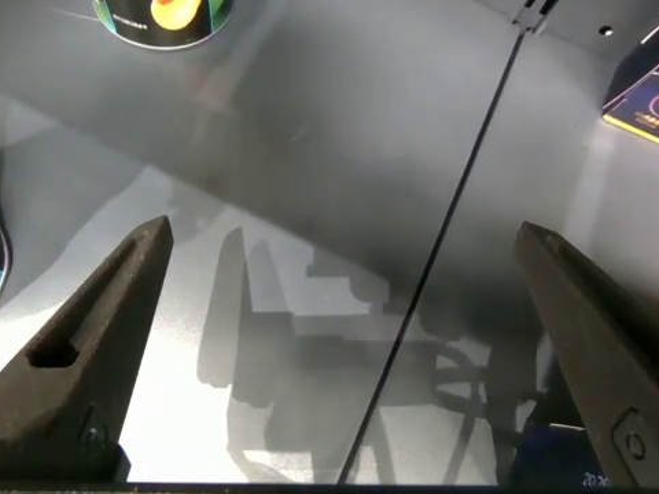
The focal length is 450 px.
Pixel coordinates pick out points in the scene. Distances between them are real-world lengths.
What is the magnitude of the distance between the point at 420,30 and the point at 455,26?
0.018 metres

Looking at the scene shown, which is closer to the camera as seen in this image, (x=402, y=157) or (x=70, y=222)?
(x=70, y=222)

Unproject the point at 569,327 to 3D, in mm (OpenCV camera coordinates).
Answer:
(52, 18, 100)

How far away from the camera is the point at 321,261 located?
0.640 feet

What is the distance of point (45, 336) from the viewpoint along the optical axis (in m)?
0.078

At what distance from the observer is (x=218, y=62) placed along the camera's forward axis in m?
0.223

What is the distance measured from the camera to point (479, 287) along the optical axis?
7.86 inches

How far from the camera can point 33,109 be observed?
0.206m

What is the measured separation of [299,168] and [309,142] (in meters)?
0.015

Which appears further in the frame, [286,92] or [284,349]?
[286,92]

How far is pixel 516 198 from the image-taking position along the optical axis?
0.216 meters

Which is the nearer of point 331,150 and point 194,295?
point 194,295

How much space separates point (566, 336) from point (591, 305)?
0.040 ft

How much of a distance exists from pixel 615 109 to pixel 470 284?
0.116 m

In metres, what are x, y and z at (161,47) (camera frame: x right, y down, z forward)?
(-0.082, -0.097, 0.214)

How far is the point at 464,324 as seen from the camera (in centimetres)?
19.4

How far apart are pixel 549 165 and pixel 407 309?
0.105m

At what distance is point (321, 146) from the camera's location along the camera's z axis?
0.702 ft

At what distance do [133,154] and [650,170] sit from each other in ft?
0.823

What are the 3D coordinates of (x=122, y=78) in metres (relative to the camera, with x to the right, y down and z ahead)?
(-0.102, -0.083, 0.215)

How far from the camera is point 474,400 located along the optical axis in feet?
0.603
